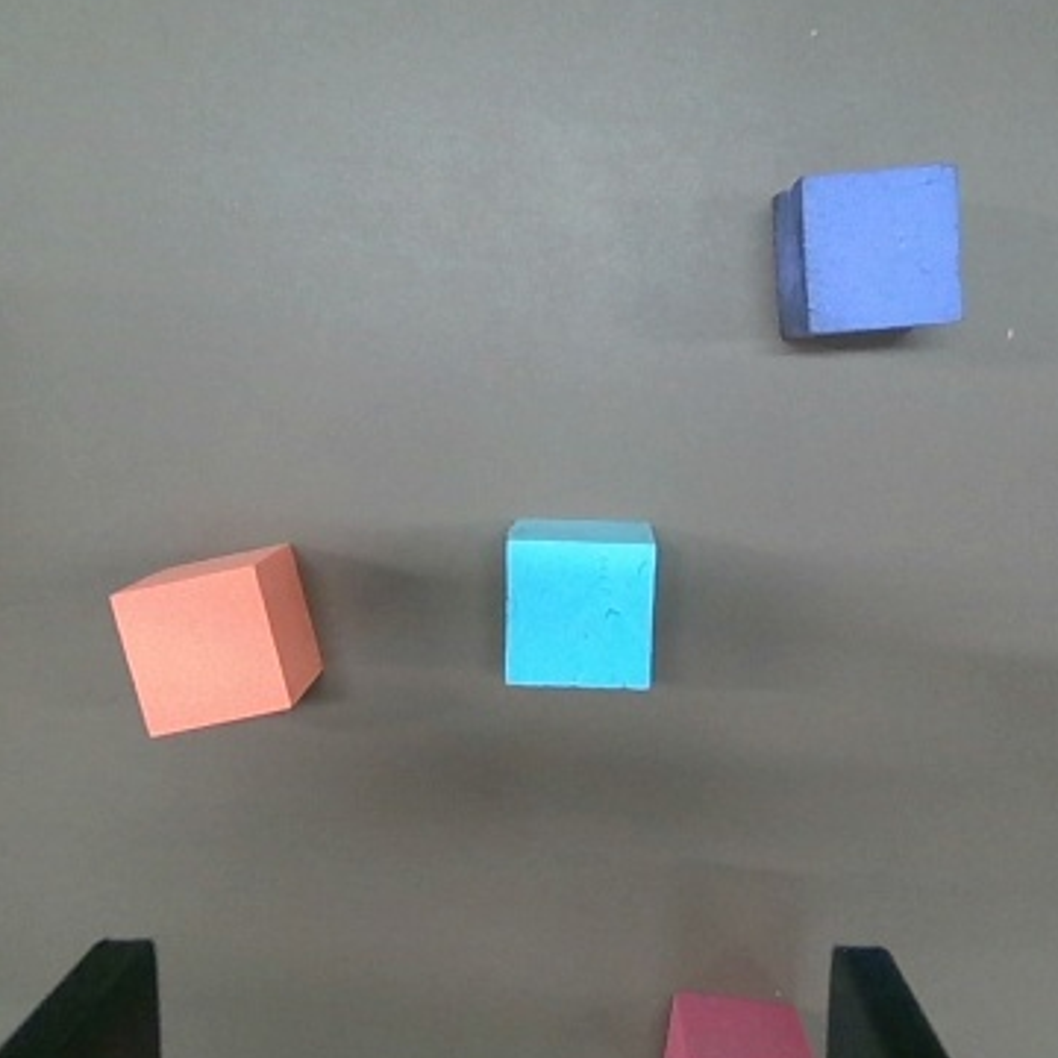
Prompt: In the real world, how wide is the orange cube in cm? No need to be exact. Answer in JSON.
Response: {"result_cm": 8}

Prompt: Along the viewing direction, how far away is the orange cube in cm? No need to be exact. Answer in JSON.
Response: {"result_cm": 45}

